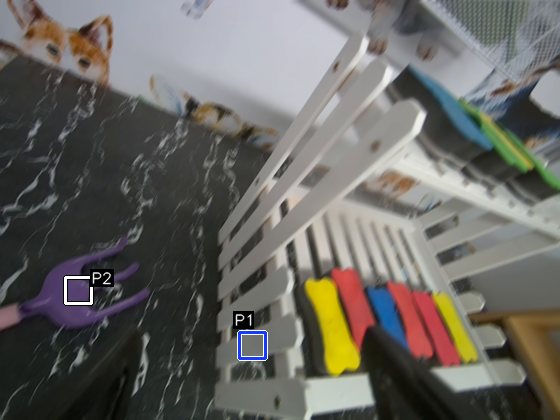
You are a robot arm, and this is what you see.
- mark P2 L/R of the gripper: Left
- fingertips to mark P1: 14 cm
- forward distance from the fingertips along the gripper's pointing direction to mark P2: 12 cm
